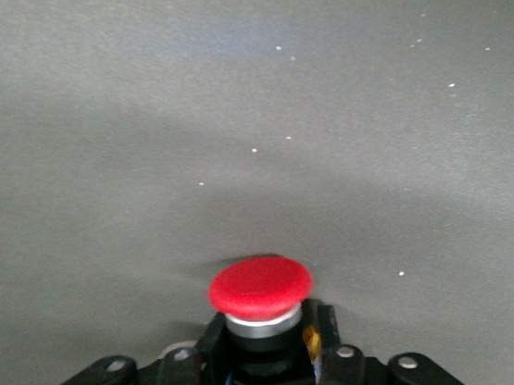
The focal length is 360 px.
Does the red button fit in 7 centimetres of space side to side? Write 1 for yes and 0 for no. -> 1
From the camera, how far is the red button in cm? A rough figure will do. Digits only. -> 13
